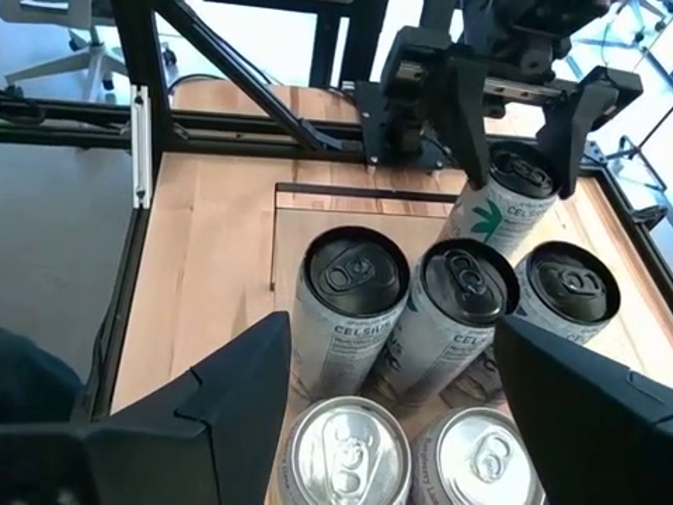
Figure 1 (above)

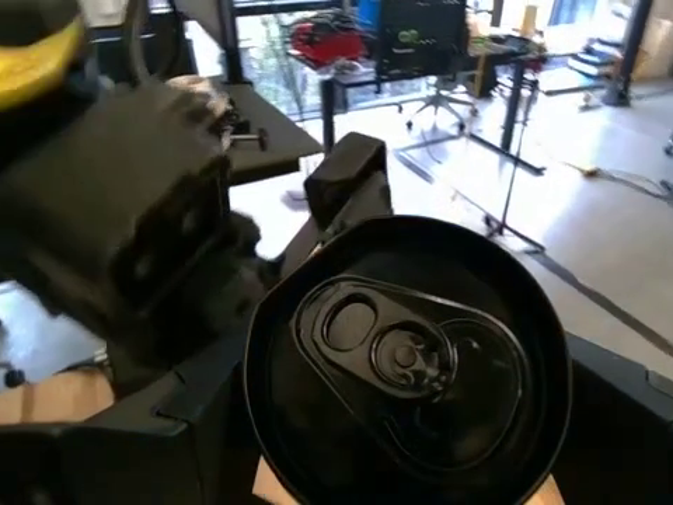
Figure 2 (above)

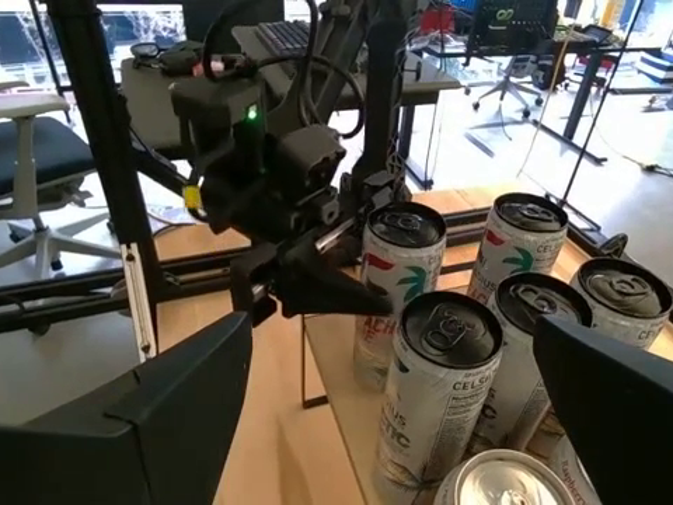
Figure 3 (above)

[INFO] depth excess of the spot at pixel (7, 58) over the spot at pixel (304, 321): 271.0 cm
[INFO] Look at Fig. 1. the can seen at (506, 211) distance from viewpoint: 28.8 cm
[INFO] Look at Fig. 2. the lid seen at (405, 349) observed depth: 7.7 cm
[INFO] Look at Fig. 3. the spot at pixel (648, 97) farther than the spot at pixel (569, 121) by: 97.7 cm
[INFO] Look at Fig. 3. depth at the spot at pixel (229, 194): 37.5 cm
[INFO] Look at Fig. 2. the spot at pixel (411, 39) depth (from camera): 203.3 cm
